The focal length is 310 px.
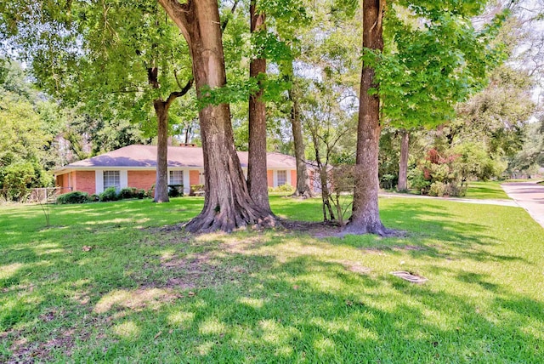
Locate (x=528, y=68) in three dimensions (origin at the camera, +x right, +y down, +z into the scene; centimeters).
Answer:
(1251, -554, 1528)

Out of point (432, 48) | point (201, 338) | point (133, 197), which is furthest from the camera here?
point (133, 197)

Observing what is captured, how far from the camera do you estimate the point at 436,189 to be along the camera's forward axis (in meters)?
19.9

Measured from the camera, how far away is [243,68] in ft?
40.7

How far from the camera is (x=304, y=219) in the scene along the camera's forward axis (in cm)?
953

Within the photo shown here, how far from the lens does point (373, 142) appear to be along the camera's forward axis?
22.9ft

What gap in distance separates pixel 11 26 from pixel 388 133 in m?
25.7

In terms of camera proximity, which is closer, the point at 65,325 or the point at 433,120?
the point at 65,325

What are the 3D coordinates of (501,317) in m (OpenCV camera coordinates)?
(2.21, 1.30, 3.00)

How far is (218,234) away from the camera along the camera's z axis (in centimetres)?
706

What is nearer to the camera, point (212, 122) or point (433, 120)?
point (433, 120)

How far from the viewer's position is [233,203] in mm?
7859

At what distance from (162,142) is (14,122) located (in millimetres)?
13717

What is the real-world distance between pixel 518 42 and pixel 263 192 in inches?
574

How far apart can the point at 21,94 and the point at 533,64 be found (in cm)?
4023

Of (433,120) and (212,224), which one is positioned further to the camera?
(212,224)

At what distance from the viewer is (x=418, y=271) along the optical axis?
4.45m

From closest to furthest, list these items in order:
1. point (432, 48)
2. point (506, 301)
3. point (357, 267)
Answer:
point (506, 301) < point (357, 267) < point (432, 48)

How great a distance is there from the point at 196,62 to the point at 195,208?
22.3 feet

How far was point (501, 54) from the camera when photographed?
20.0 ft

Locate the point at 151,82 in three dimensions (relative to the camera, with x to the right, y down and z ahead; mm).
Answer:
(-5950, -4899, 15492)

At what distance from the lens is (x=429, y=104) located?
19.7ft

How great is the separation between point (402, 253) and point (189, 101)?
1719cm
